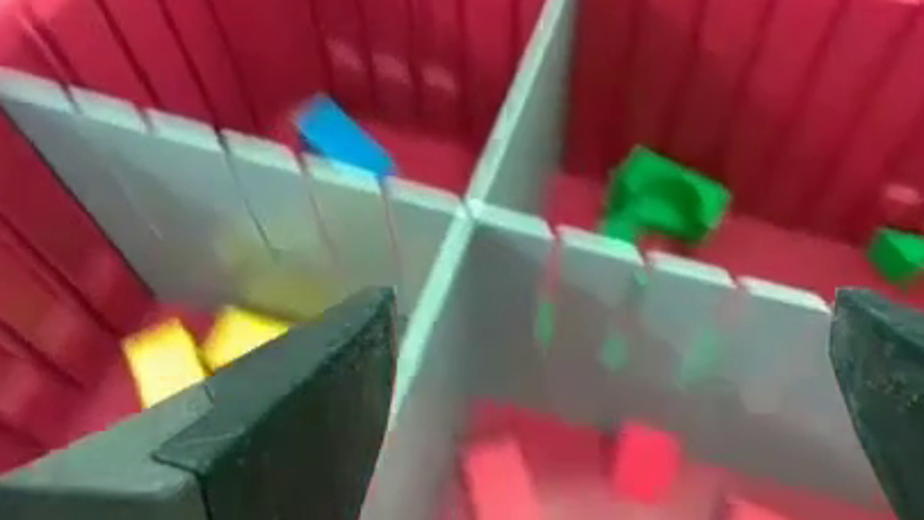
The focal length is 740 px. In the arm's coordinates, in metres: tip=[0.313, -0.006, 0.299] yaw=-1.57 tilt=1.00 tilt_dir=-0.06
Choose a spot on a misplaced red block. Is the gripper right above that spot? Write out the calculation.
Misplaced red block: at (646, 450)
Where the gripper would land: below the picture
Gap right in the picture ≈ 0.065 m
Gap up in the picture ≈ 0.071 m
Picture right, in the arm's axes = (cos(yaw), sin(yaw)) = (cos(-1.57), sin(-1.57)) = (0.001, -1.000)
Picture up, in the arm's axes = (-sin(yaw), cos(yaw)) = (1.000, 0.001)
Move = gap right * picture right + gap up * picture up = 0.065 * (0.001, -1.000) + 0.071 * (1.000, 0.001) = (0.071, -0.065) m
Target = tip + move = (0.313, -0.006) + (0.071, -0.065) = (0.384, -0.071) m
Distance to move = sqrt(0.071^2 + (-0.065)^2) = 0.096 m
Lined up (within 0.02 m)? 0.096 >= 0.02, so no
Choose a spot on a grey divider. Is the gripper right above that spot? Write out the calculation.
Grey divider: at (505, 151)
Where the gripper would land: below the picture
Gap right in the picture ≈ -0.016 m
Gap up in the picture ≈ 0.136 m
Picture right, in the arm's axes = (cos(yaw), sin(yaw)) = (cos(-1.57), sin(-1.57)) = (0.001, -1.000)
Picture up, in the arm's axes = (-sin(yaw), cos(yaw)) = (1.000, 0.001)
Move = gap right * picture right + gap up * picture up = -0.016 * (0.001, -1.000) + 0.136 * (1.000, 0.001) = (0.136, 0.016) m
Target = tip + move = (0.313, -0.006) + (0.136, 0.016) = (0.449, 0.010) m
Distance to move = sqrt(0.136^2 + 0.016^2) = 0.137 m
Lined up (within 0.02 m)? 0.137 >= 0.02, so no
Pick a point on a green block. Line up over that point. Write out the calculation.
Green block: at (904, 254)
Where the gripper would land: below the picture
Gap right in the picture ≈ 0.232 m
Gap up in the picture ≈ 0.190 m
Picture right, in the arm's axes = (cos(yaw), sin(yaw)) = (cos(-1.57), sin(-1.57)) = (0.001, -1.000)
Picture up, in the arm's axes = (-sin(yaw), cos(yaw)) = (1.000, 0.001)
Move = gap right * picture right + gap up * picture up = 0.232 * (0.001, -1.000) + 0.190 * (1.000, 0.001) = (0.190, -0.232) m
Target = tip + move = (0.313, -0.006) + (0.190, -0.232) = (0.503, -0.238) m
Distance to move = sqrt(0.190^2 + (-0.232)^2) = 0.300 m
Lined up to begin with (within 0.02 m)? 0.300 >= 0.02, so no
